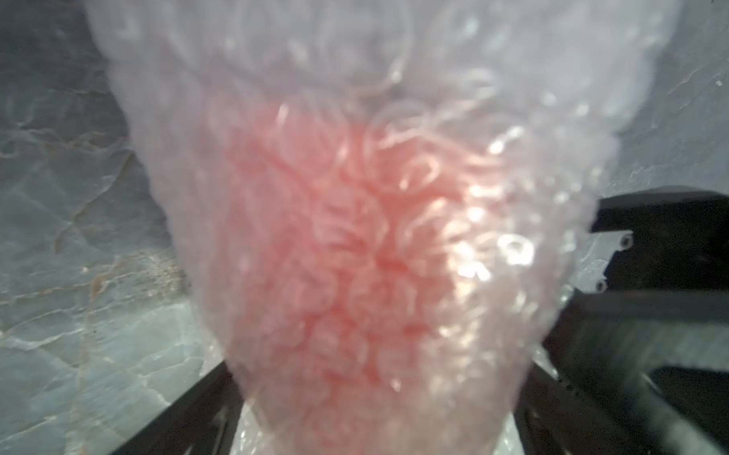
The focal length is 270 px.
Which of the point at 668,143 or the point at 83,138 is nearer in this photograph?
the point at 83,138

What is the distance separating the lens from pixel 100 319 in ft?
0.358

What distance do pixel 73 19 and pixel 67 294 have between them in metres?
0.088

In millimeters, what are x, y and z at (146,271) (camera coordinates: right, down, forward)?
(-87, 16, 110)

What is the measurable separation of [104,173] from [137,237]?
0.024 metres

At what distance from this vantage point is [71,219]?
9.5 cm

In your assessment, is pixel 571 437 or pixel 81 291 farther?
pixel 81 291

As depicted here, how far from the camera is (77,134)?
8.9 cm

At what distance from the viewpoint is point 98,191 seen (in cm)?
9.6

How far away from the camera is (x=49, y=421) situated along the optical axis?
0.376ft

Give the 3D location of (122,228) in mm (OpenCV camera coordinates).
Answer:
(-90, 0, 102)

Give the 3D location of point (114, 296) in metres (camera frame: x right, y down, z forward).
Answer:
(-0.098, 0.025, 0.108)

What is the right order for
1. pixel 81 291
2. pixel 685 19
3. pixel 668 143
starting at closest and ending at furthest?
pixel 81 291 → pixel 685 19 → pixel 668 143

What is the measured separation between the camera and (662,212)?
9.1cm

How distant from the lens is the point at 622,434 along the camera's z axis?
6.1 cm

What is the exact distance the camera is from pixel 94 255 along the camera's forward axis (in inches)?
4.00

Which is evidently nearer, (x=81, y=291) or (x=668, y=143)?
(x=81, y=291)

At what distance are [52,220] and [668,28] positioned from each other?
0.358 metres

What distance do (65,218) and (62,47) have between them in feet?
0.168

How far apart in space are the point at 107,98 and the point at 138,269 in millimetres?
59

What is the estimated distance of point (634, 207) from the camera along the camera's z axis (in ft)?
0.308

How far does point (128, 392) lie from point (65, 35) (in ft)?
0.429

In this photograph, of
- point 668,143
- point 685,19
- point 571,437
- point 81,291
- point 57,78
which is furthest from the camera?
point 668,143
